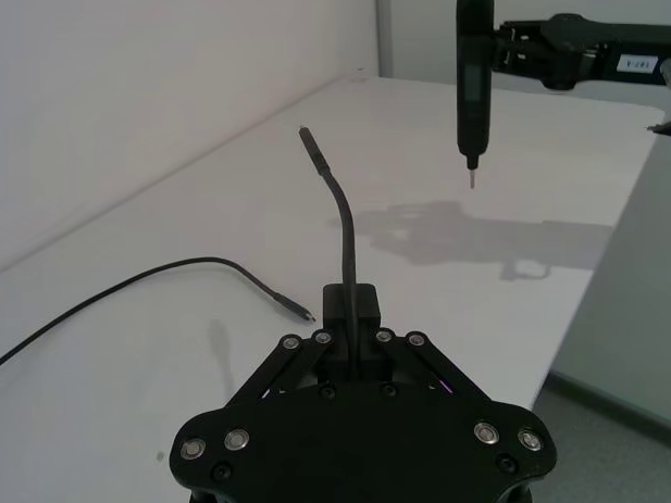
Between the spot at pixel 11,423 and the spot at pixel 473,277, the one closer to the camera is the spot at pixel 11,423.
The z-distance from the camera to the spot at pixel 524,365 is 289 mm.
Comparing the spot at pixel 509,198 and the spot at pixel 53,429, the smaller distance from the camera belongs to the spot at pixel 53,429.
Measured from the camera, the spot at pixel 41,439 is 274 mm away.
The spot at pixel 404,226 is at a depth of 429 mm.
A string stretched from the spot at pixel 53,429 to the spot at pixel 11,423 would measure 32 mm.
